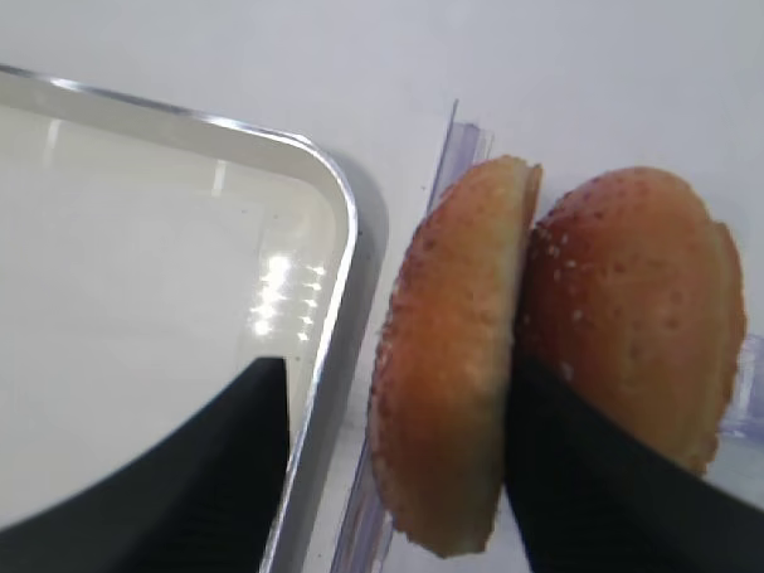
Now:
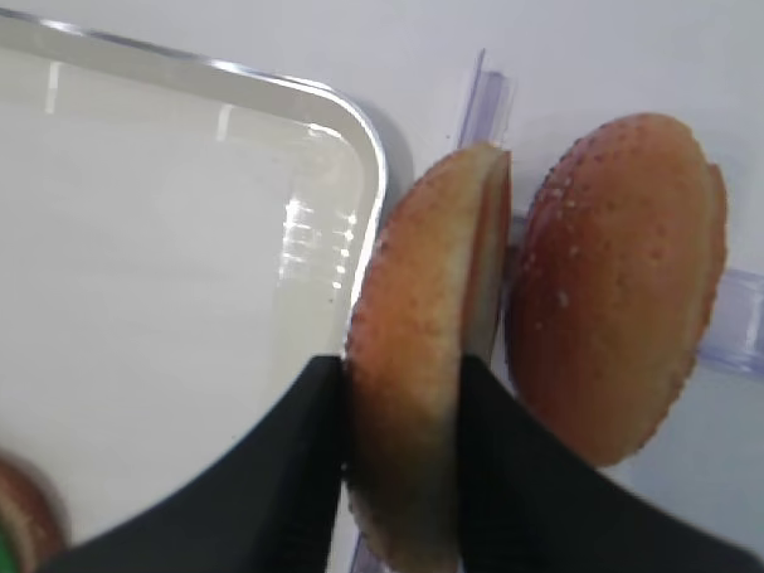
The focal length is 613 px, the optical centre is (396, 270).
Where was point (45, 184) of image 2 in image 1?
[2, 233]
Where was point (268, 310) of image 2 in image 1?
[232, 367]
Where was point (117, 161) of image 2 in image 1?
[78, 210]
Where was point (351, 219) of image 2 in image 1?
[320, 270]
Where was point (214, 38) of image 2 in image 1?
[185, 87]
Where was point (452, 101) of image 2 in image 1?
[427, 152]
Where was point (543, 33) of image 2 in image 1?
[518, 86]
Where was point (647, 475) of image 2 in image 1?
hidden
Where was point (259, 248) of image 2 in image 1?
[224, 301]
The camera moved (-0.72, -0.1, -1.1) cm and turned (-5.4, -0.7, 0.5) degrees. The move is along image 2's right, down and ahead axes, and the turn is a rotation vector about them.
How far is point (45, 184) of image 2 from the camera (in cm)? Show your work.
Match in image 1: (2, 233)
Lens distortion: small
With the camera's turn undone = (2, 233) rotated by (5.4, 0.7, -0.5) degrees = (8, 178)
Shift in x = 8 - 45 = -37 px
Pixels from centre = 8 - 396 = -388 px
Depth = (focal length * move right - pixels from centre * move ahead) / shift = (613 * (-0.72) - (-388) * (-1.1)) / (-37) = (-441.36 - 426.8) / (-37) = -868.16 / (-37) = 23.5 cm
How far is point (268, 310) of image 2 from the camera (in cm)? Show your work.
Match in image 1: (232, 367)
Lens distortion: small
With the camera's turn undone = (232, 367) rotated by (5.4, 0.7, -0.5) degrees = (242, 310)
Shift in x = 242 - 268 = -26 px
Pixels from centre = 242 - 396 = -154 px
Depth = (focal length * move right - pixels from centre * move ahead) / shift = (613 * (-0.72) - (-154) * (-1.1)) / (-26) = (-441.36 - 169.4) / (-26) = -610.76 / (-26) = 23.5 cm
